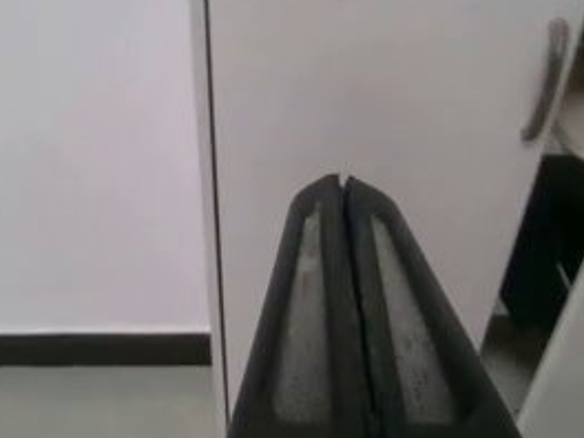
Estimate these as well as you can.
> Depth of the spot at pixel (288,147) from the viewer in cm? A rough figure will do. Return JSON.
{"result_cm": 51}
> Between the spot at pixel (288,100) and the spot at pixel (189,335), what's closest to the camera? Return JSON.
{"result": "spot at pixel (288,100)"}
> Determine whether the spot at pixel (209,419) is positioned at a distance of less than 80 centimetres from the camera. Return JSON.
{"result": false}
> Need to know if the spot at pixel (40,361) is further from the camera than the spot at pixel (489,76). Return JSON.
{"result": true}
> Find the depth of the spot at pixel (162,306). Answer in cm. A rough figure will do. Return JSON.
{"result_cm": 102}
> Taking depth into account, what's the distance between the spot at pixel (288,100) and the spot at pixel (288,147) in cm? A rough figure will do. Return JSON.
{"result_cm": 4}
